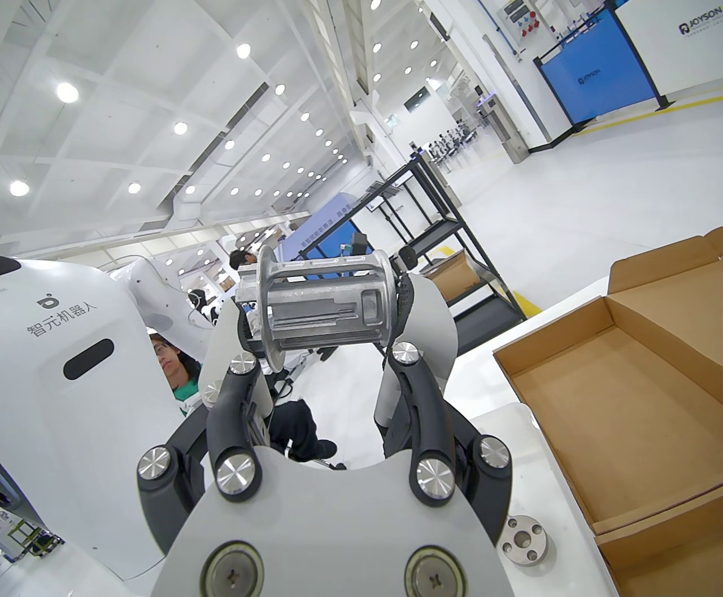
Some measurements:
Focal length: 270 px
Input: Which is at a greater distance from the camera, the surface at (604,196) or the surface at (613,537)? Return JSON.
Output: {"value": "surface at (604,196)"}
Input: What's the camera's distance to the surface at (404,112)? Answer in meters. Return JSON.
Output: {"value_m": 5.04}
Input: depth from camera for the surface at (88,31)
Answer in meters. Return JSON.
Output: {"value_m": 1.92}
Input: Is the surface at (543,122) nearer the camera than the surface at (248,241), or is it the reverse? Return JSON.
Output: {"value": "surface at (543,122)"}
